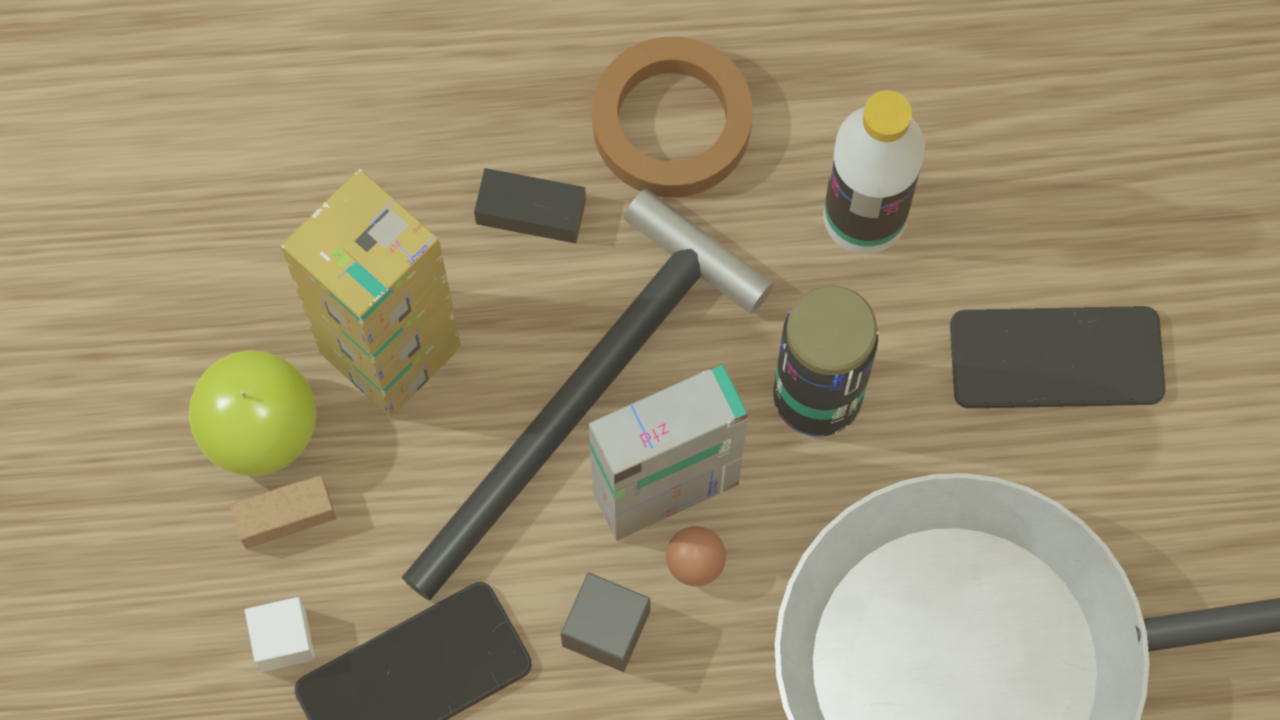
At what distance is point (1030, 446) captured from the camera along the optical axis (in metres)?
1.849

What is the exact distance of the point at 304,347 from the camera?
187.0 centimetres

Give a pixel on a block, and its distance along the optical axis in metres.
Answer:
(605, 622), 1.767 metres

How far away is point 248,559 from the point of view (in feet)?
5.988

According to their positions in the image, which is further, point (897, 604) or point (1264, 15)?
point (1264, 15)

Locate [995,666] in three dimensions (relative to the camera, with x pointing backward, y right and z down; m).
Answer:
(-1.800, 0.233, 0.201)

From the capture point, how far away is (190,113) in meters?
1.921

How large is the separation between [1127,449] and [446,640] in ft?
1.556

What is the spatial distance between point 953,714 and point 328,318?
480 mm

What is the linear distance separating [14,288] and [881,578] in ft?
2.045

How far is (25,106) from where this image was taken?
192.3 cm

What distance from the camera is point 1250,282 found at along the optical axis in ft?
6.181

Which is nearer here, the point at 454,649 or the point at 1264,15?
the point at 454,649

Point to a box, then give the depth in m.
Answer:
(668, 451), 1.674 m

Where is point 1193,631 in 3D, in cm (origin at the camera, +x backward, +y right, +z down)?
(-176.1, 35.5, 17.4)

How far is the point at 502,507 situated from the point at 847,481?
232 millimetres

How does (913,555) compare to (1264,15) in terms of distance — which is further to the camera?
(1264,15)

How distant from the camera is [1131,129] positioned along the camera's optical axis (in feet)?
6.292

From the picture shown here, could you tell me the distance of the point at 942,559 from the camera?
5.975 ft
